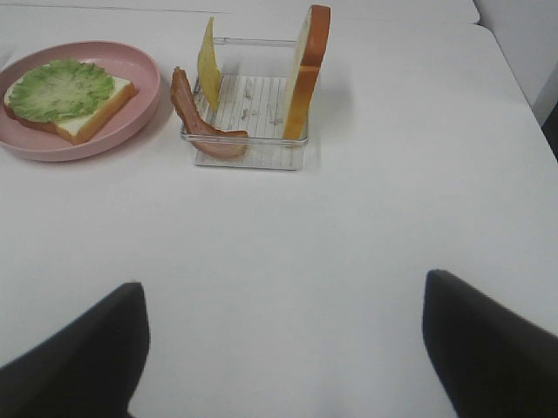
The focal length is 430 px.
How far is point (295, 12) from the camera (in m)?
0.70
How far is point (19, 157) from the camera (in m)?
0.49
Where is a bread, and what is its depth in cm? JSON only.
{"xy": [315, 30], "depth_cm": 42.6}
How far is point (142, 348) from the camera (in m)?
0.12
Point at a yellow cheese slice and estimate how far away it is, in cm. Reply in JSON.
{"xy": [207, 70], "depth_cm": 52.7}
